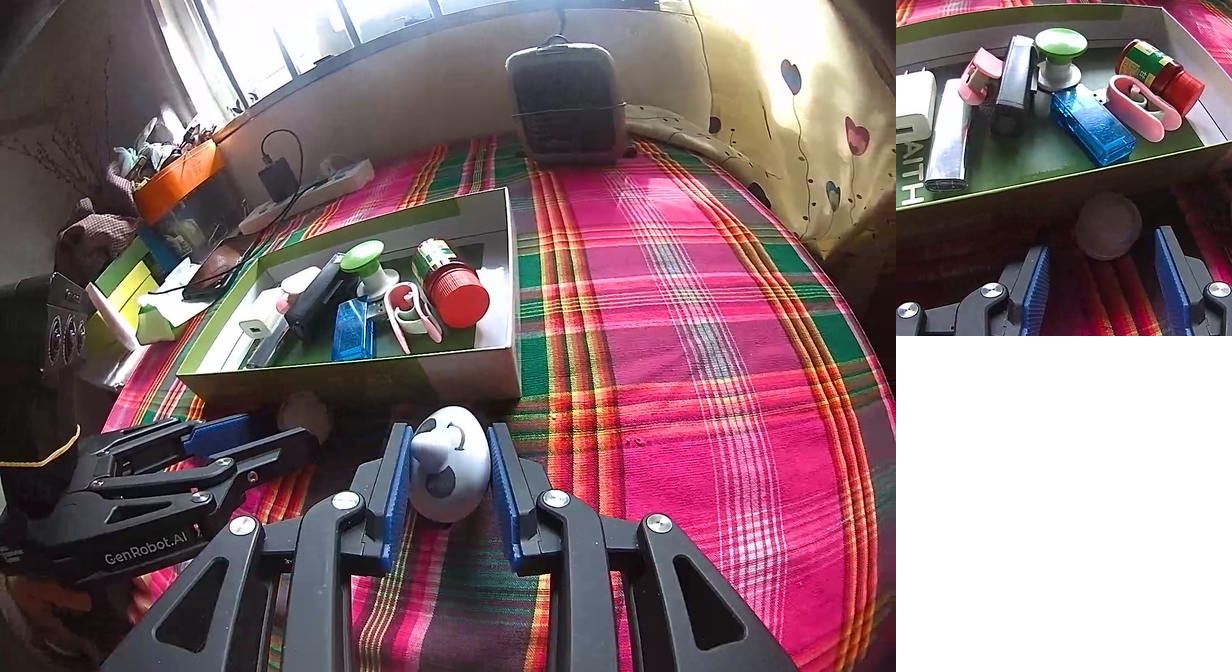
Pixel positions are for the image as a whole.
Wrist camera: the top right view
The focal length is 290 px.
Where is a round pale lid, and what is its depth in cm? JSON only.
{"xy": [1108, 226], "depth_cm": 12.0}
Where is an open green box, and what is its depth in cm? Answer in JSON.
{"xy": [1018, 216], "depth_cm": 12.0}
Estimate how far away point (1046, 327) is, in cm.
10.5
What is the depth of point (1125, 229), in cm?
12.1
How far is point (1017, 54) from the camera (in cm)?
15.9
